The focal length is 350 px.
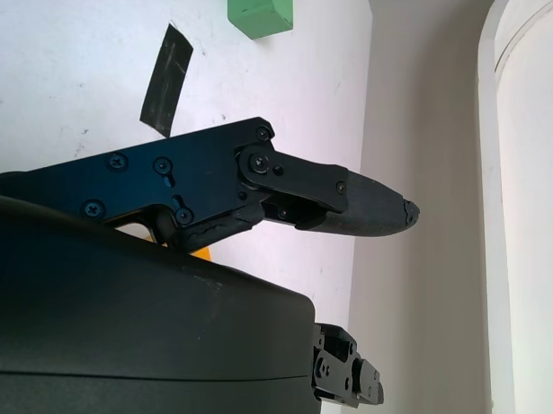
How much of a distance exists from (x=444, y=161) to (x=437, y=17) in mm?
357

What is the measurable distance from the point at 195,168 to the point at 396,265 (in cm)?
66.5

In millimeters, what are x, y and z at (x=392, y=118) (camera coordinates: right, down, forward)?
(261, -198, 791)

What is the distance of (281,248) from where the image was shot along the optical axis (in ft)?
1.416

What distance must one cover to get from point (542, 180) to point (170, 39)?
70.6 cm

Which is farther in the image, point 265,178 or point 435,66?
point 435,66

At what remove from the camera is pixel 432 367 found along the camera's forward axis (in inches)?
24.08

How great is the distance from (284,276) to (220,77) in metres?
0.244

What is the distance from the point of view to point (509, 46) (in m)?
0.745

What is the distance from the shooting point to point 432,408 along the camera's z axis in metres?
0.594

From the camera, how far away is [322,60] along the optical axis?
553 millimetres

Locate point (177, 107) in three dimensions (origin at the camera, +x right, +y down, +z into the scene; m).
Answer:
(-0.073, -0.074, 0.265)

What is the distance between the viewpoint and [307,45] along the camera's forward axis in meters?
0.496

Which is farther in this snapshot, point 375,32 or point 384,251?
point 375,32

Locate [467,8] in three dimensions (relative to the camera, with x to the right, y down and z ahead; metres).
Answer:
(0.427, -0.445, 0.779)

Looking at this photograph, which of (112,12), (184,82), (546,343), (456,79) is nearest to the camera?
(112,12)

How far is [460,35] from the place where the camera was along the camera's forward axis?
2.534 ft

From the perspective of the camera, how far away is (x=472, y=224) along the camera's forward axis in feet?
2.134

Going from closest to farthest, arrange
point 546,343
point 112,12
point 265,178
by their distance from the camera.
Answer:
point 265,178 < point 112,12 < point 546,343

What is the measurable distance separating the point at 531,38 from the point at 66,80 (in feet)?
2.938

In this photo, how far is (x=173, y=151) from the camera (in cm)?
8.0

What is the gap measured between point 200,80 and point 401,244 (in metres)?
0.539
